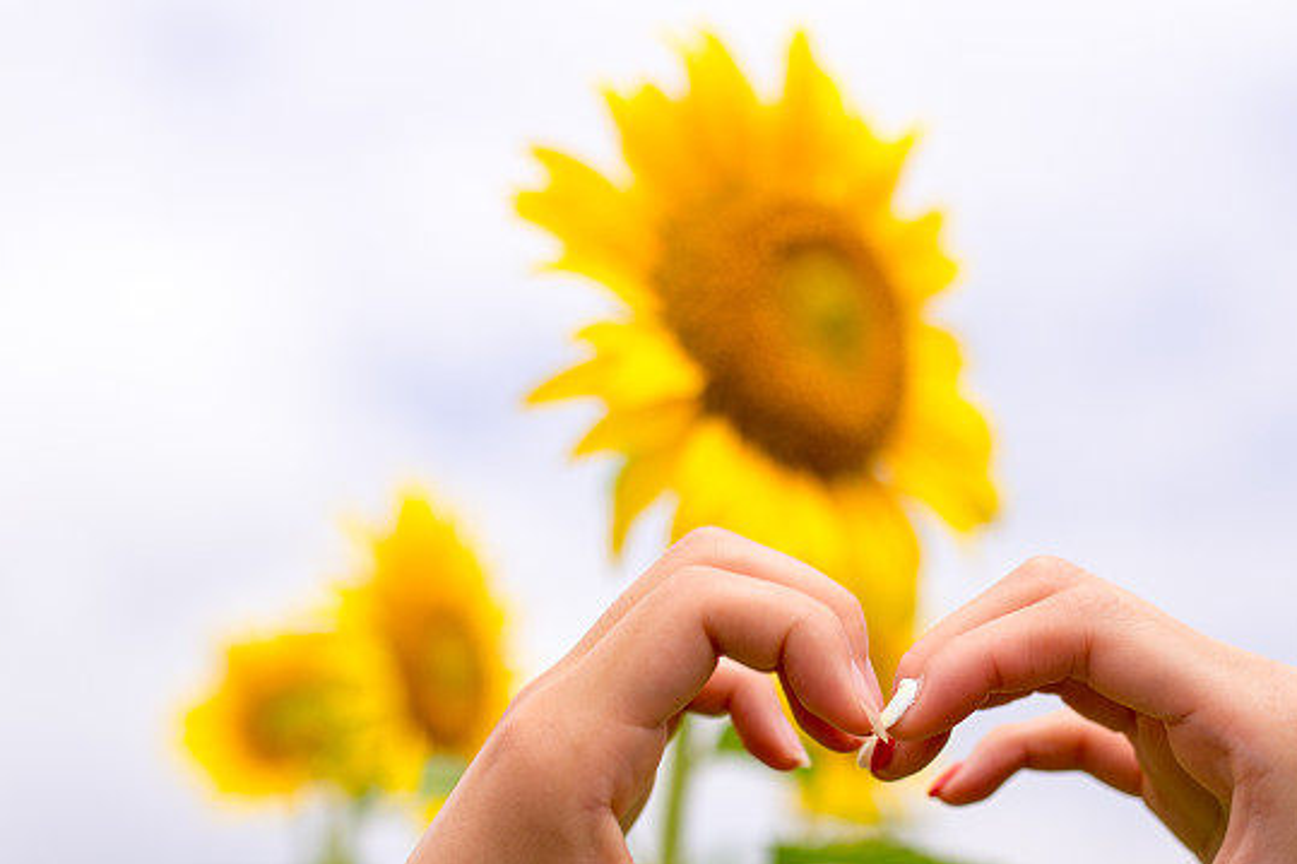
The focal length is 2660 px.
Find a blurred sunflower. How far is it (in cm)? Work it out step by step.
Position in the image: (768, 328)
Opposite edges: (653, 87), (908, 631)
Apparent span = √((908 − 653)² + (631 − 87)²) = 601 px
Physical span ≈ 24.0 cm
Depth = focal length × physical span ÷ apparent span = 2660 × 24.0 ÷ 601 = 106.2 cm
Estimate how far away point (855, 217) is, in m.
1.109
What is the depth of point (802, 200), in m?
1.093
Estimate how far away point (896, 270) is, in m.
1.129
